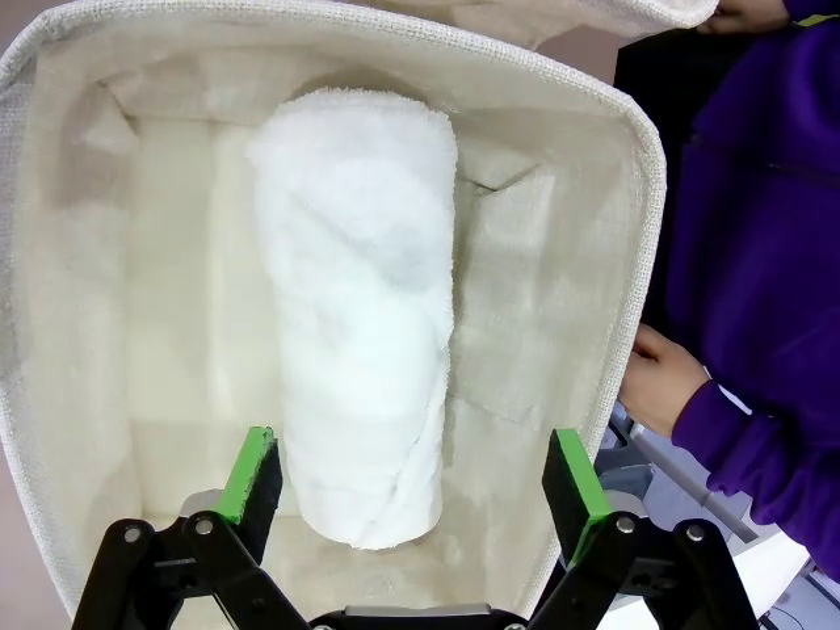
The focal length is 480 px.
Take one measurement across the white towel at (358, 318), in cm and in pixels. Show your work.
Physical size: about 7.4 cm
Edges: (278, 317), (453, 321)
Size in pixels = sqrt((453 - 278)^2 + (321 - 317)^2) = 175 px
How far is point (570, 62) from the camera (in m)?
0.260
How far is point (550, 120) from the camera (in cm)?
16.9
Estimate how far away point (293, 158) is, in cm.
16.0
